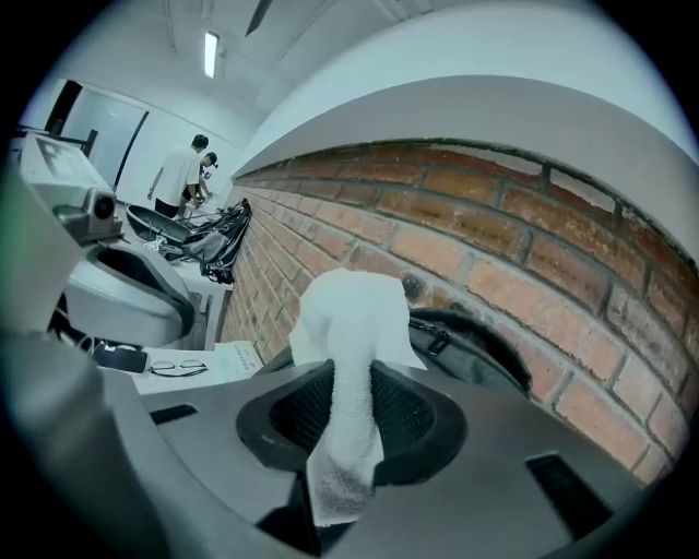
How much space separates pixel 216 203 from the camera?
2780 millimetres

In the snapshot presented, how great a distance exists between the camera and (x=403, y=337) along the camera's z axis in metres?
0.116

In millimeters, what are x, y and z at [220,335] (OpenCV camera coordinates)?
(-782, 324, 792)

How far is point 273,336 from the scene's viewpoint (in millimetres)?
413

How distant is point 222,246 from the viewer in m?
0.742

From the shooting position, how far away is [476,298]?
0.168 metres

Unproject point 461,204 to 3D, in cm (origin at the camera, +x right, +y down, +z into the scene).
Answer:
(15.1, -10.6, 19.5)

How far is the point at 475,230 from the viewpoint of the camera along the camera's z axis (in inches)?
7.06

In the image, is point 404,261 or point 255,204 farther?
point 255,204

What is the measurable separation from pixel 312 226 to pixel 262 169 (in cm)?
114.0

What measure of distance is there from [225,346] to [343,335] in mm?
443

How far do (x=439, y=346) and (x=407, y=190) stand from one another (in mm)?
244

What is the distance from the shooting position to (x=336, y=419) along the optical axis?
0.090m

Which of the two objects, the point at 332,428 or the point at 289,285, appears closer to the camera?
the point at 332,428

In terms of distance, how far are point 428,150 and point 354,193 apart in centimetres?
17.0

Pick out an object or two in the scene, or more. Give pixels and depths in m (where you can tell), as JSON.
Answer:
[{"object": "white cloth", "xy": [353, 326], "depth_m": 0.107}, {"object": "paper sheet", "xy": [236, 358], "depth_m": 0.345}, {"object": "brick wall", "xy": [525, 285]}]

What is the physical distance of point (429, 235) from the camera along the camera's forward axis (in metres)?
0.217

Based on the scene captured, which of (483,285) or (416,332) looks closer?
(416,332)
